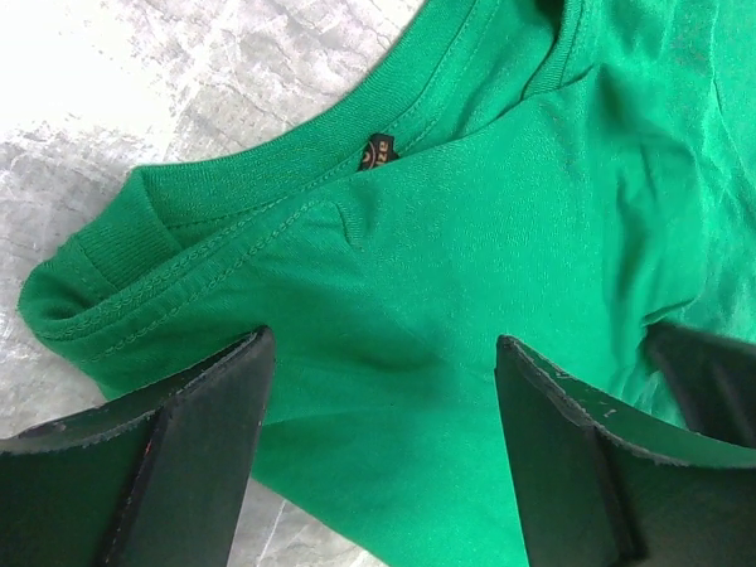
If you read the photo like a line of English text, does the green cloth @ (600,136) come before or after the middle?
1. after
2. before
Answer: 1. after
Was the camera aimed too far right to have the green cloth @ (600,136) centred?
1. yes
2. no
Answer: 2. no
